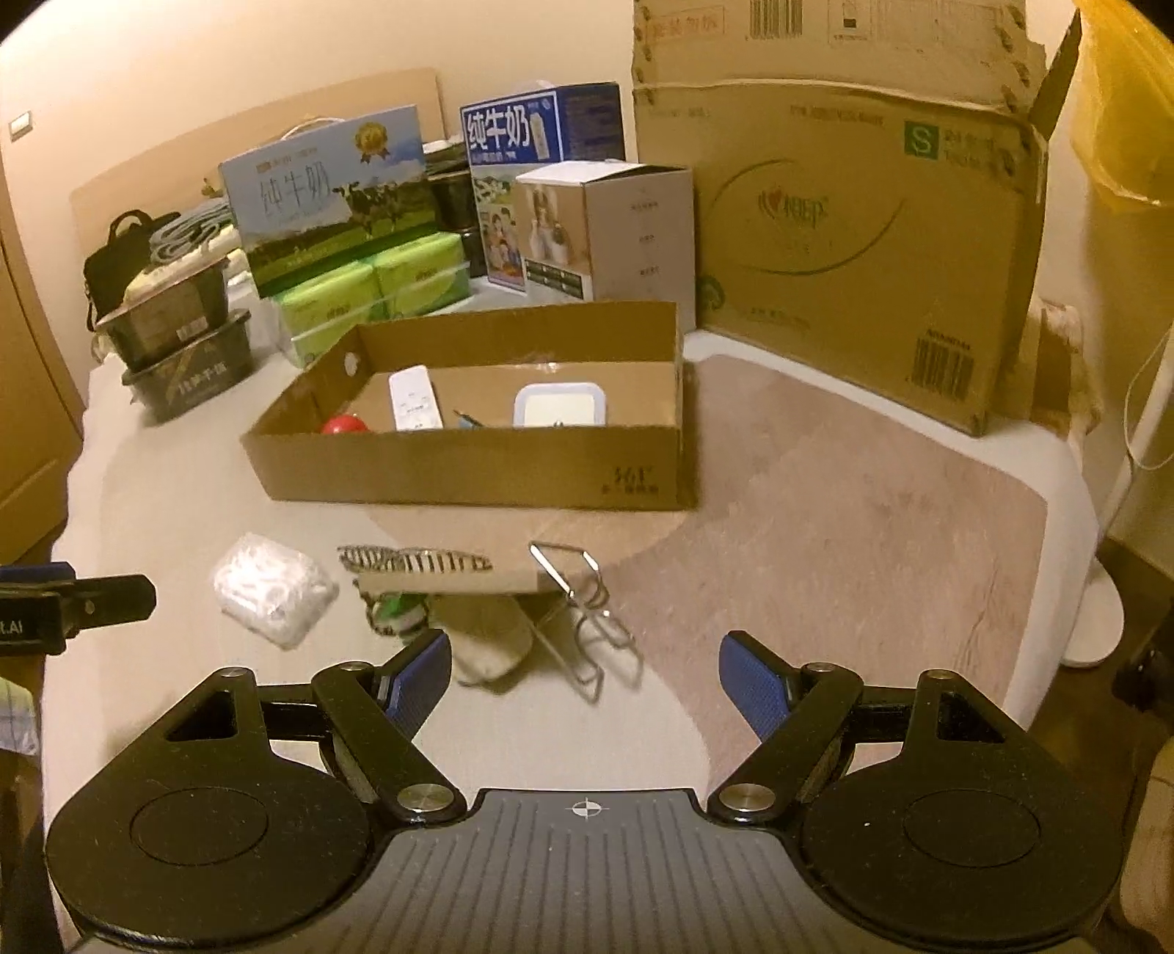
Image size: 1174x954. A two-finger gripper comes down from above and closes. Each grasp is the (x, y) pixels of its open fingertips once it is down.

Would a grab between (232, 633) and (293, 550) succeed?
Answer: Yes

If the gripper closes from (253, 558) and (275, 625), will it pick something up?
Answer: No

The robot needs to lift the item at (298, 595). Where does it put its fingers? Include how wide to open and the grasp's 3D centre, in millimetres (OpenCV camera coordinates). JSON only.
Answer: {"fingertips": [[255, 650], [319, 557]], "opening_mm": 81, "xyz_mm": [-191, 60, 312]}

